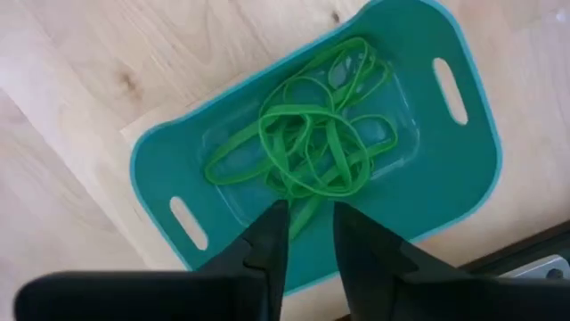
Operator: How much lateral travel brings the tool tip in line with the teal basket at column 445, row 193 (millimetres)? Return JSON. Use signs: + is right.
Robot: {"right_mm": 70}
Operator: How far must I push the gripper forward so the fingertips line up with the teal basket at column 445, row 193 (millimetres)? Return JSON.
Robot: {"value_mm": 34}
